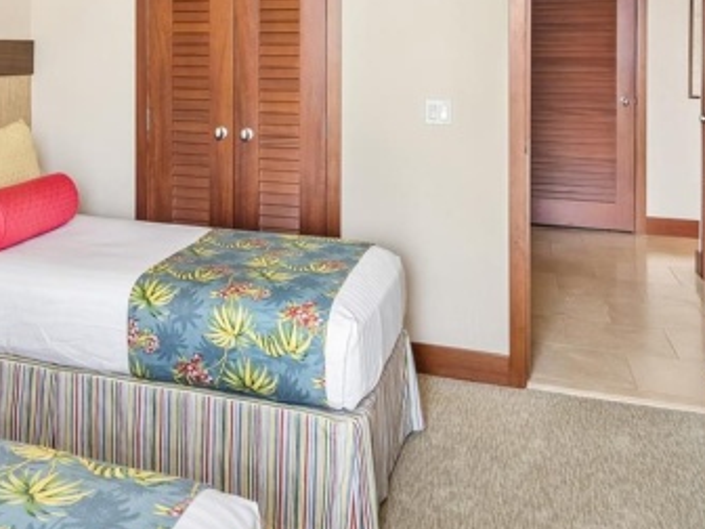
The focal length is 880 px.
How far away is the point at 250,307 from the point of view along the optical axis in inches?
105

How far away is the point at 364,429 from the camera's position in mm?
2634

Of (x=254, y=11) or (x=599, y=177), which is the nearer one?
(x=254, y=11)

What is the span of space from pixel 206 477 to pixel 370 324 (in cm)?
69

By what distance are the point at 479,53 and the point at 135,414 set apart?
2.27 m

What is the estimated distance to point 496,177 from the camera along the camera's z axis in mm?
4097

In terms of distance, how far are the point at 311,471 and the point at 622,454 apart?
4.75ft

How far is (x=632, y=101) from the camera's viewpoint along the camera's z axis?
799 centimetres

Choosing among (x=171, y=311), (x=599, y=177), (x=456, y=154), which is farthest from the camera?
(x=599, y=177)

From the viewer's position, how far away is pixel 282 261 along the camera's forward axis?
10.3 feet

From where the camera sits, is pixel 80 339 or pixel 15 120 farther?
pixel 15 120

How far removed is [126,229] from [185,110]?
1.01 m

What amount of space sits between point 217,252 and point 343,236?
3.70ft

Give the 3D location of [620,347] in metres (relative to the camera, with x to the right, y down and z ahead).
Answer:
(1.30, 0.40, 4.90)

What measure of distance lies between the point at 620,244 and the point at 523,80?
3.98 meters

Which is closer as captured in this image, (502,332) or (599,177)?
(502,332)

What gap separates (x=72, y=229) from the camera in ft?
11.3

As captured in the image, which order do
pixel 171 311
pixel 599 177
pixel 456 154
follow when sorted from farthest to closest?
pixel 599 177 > pixel 456 154 > pixel 171 311

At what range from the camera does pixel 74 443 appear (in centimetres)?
278

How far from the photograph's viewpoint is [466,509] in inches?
120

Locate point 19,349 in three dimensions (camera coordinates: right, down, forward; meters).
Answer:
(-1.11, 0.29, 2.81)

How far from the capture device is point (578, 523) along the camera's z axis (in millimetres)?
3031

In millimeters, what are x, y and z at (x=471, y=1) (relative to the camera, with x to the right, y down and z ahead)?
(496, -1165, 3998)
